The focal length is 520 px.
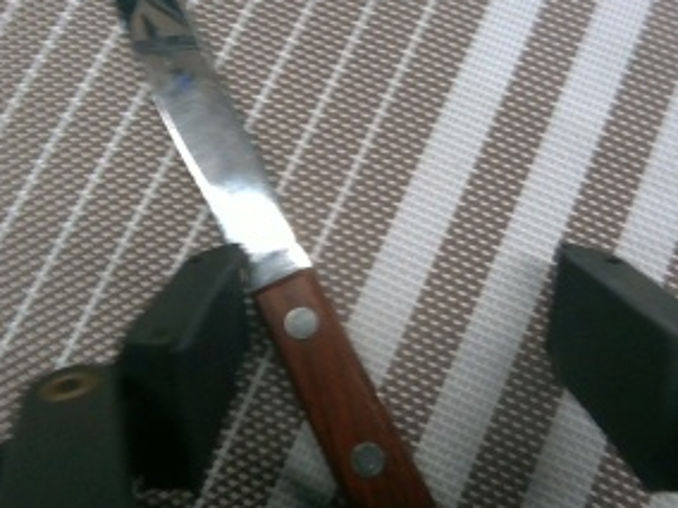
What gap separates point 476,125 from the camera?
11.2 centimetres

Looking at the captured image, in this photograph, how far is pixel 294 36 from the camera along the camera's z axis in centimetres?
11.8

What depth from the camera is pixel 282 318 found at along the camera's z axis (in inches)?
3.40

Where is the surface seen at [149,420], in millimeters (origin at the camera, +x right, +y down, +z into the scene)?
(-24, 21, 65)

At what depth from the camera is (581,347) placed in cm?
7.9

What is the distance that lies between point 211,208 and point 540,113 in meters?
0.074

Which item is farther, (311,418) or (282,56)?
(282,56)

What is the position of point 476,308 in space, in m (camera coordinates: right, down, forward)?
(0.028, 0.011, 0.106)

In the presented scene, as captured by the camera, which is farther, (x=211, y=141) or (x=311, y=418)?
(x=211, y=141)

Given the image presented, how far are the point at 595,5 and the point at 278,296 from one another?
0.324 feet

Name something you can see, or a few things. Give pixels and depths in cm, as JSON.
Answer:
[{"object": "brown-and-white striped placemat", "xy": [562, 144], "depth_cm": 11.1}, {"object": "knife", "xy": [213, 168], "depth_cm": 10.9}]

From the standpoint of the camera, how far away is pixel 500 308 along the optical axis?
4.16 inches

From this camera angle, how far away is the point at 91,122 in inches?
4.56

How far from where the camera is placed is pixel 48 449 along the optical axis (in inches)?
2.14

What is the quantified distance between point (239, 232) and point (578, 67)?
0.083m

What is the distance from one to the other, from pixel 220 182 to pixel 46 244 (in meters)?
0.040

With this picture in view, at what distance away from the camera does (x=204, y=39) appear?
11.8cm
